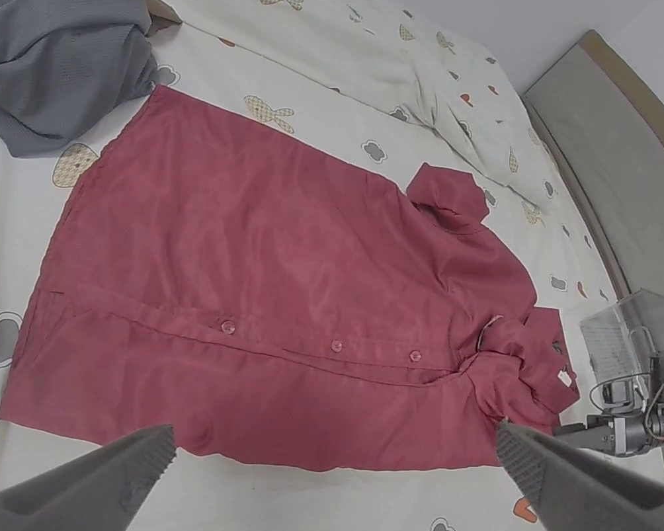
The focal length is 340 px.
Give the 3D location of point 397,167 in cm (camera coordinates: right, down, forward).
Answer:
(10.5, -15.8, 53.8)

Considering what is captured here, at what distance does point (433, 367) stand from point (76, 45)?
486 millimetres

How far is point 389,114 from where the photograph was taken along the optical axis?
614 millimetres

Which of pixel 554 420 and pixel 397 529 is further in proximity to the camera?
pixel 554 420

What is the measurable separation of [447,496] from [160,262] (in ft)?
1.20

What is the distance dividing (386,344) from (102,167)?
0.34m

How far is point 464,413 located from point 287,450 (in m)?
0.21

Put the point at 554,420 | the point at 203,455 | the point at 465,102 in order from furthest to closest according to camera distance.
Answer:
the point at 465,102 > the point at 554,420 > the point at 203,455

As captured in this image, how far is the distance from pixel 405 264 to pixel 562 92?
119.4 cm

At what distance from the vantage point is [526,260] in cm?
60.6

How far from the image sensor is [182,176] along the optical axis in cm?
33.1

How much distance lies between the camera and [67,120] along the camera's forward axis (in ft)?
0.86

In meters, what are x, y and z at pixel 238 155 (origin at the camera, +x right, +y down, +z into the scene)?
(-0.106, -0.125, 0.372)

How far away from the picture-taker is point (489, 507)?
32.3cm

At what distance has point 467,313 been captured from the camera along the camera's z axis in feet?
1.40

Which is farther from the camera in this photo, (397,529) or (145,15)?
(145,15)

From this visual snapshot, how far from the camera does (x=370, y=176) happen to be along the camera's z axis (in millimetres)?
438

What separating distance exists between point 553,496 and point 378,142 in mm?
551

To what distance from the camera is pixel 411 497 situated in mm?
292

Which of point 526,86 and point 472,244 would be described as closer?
point 472,244

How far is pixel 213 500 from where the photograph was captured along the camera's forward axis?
218 mm

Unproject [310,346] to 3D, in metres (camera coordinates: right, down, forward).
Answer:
(-0.020, 0.075, 0.317)

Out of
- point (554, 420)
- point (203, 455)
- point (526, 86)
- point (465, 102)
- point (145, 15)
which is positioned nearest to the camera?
point (203, 455)
